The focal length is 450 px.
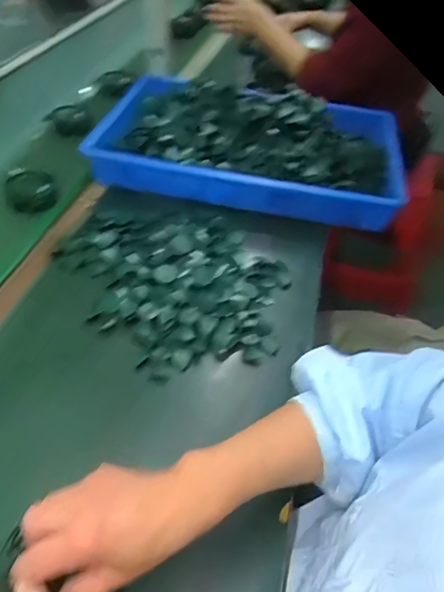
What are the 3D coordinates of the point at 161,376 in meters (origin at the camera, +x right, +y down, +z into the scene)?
(-0.074, 0.098, 0.557)

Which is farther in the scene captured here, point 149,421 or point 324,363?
point 149,421

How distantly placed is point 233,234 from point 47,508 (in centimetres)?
51.4

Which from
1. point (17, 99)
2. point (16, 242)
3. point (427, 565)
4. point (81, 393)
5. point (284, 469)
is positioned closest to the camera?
point (427, 565)

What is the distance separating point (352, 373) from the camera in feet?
1.365

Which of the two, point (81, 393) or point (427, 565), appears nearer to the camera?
point (427, 565)

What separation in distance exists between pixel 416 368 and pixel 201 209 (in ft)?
1.605

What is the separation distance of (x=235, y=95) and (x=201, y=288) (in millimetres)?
488

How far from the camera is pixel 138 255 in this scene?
67.2cm

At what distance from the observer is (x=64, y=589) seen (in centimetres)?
32.0

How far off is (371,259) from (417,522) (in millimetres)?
1371

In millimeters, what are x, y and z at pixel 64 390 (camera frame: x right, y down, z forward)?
(-185, 111, 536)

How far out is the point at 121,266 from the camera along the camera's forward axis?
2.192ft

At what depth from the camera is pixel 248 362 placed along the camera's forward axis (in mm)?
581

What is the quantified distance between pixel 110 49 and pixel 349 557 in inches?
48.73

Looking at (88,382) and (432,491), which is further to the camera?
(88,382)

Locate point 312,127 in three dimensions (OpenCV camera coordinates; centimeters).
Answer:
(18.0, -33.3, 90.3)

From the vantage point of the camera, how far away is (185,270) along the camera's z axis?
0.642m

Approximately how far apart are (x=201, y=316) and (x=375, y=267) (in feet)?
3.879

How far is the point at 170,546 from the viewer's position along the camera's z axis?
319 millimetres

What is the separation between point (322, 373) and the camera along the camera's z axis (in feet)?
1.392

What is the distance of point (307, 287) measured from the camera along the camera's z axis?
69.3cm

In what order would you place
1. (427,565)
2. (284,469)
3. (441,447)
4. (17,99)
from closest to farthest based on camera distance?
(427,565) < (441,447) < (284,469) < (17,99)
